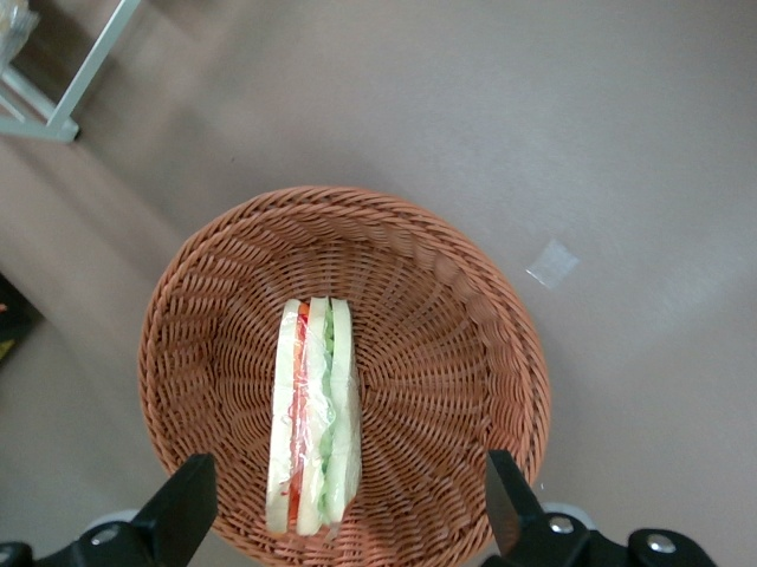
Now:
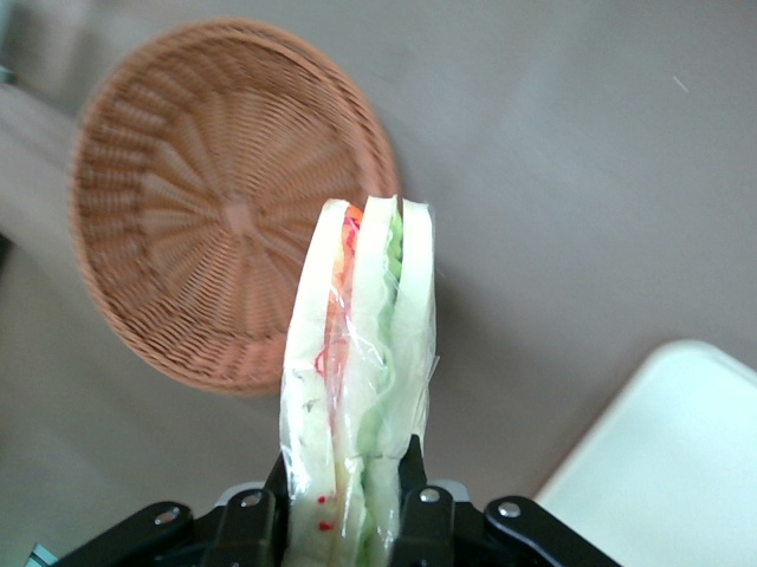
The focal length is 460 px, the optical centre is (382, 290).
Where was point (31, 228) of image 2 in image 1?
[71, 308]
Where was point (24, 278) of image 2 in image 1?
[50, 358]
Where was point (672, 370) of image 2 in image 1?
out of view
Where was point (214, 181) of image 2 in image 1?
hidden
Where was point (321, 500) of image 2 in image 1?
out of view
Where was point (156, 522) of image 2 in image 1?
on the gripper
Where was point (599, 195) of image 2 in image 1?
[730, 461]
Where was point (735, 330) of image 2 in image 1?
out of view
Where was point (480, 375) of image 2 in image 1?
out of view
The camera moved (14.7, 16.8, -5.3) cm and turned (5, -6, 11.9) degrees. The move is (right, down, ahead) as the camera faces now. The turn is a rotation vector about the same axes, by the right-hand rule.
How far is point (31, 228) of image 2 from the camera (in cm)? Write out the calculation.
Match in image 1: (71, 308)
Lens distortion: small
With the camera's turn undone = (71, 308) rotated by (-5, 6, -11.9) degrees = (147, 402)
Shift in y = 402 - 228 = 174 px
Pixels from centre = 402 - 290 = 112 px
Depth = (focal length · move down - pixels from centre · move ahead) / shift = (460 · 16.8 - 112 · (-5.3)) / 174 = (7728 - (-593.6)) / 174 = 8321.6 / 174 = 47.8 cm
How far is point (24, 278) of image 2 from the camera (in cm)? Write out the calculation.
Match in image 1: (50, 358)
Lens distortion: small
With the camera's turn undone = (50, 358) rotated by (-5, 6, -11.9) degrees = (135, 453)
Shift in y = 453 - 278 = 175 px
Pixels from centre = 453 - 290 = 163 px
Depth = (focal length · move down - pixels from centre · move ahead) / shift = (460 · 16.8 - 163 · (-5.3)) / 175 = (7728 - (-863.9)) / 175 = 8591.9 / 175 = 49.1 cm
